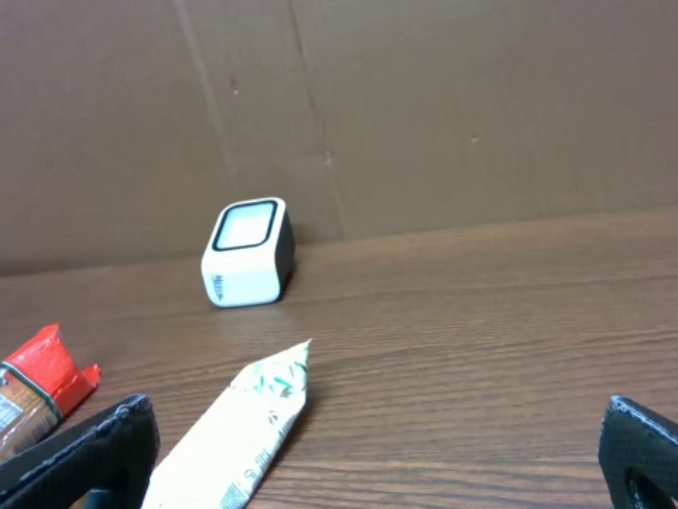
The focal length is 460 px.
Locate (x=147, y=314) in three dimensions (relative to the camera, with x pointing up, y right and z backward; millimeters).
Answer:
(-73, -233, -581)

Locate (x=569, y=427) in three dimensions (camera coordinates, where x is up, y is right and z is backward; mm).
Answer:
(-114, 153, -290)

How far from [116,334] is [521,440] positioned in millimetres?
457

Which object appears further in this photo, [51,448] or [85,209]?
[85,209]

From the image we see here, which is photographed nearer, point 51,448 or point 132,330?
point 51,448

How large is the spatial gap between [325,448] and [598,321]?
0.249 m

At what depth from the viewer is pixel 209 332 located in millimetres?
505

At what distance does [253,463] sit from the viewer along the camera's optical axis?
0.996ft

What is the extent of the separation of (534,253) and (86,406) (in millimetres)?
477

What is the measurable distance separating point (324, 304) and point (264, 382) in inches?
6.93

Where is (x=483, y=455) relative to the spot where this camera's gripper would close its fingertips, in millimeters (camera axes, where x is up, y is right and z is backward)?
(-95, 86, -194)

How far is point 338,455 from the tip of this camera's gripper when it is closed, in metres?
0.246

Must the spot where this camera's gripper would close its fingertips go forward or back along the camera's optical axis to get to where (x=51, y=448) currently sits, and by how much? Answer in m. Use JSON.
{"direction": "back", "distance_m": 0.022}

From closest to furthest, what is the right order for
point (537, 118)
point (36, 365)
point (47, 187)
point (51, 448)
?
point (51, 448)
point (36, 365)
point (537, 118)
point (47, 187)

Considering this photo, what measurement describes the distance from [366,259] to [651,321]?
1.049 ft

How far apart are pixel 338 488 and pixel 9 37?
2.329 feet

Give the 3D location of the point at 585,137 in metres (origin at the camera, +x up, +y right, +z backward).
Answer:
(0.140, 0.295, -0.523)

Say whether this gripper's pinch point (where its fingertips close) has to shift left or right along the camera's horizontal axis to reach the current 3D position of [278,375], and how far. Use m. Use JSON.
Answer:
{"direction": "left", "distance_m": 0.051}

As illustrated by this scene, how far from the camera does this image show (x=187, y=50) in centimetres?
59.1

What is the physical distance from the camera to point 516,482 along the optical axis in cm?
26.6

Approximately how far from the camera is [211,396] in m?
0.407

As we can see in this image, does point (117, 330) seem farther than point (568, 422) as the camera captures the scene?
Yes

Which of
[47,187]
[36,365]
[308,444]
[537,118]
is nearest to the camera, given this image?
[308,444]

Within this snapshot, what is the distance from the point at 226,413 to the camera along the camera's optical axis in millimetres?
316

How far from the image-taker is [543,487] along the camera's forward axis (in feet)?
0.853

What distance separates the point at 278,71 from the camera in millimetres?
577

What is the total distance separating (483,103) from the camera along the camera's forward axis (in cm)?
53.6
